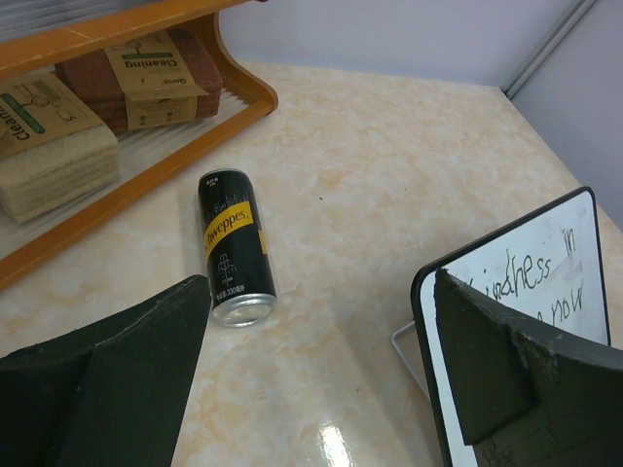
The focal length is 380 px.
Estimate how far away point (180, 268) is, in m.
0.364
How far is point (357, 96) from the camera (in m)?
0.640
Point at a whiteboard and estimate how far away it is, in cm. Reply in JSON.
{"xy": [537, 265], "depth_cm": 34.9}
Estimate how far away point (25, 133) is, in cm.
30.6
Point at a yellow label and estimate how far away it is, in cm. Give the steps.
Location: (237, 216)
Endpoints: (204, 243), (249, 208)
Span in the image = √((249 − 204)² + (243 − 208)²) = 57 px
Real span ≈ 5.3 cm
Depth = focal length × real span / span in the image = 380 × 5.3 / 57 = 35.3 cm
